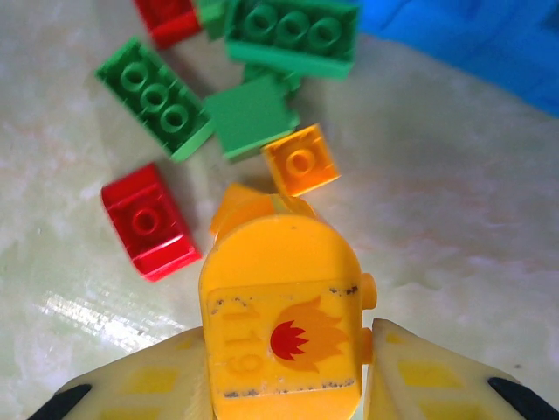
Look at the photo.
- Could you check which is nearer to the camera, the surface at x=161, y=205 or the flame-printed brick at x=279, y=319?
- The flame-printed brick at x=279, y=319, it seems.
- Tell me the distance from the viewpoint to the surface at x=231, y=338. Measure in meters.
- Roughly 0.079 meters.
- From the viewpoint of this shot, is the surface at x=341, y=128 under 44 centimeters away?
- Yep.
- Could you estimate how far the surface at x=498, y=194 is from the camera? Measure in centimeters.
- The camera is 20.9 centimeters from the surface at x=498, y=194.
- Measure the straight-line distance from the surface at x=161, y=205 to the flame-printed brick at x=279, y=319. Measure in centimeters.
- About 12.7 centimeters, straight-line.
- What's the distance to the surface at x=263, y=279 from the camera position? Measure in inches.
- I'd say 3.1 inches.
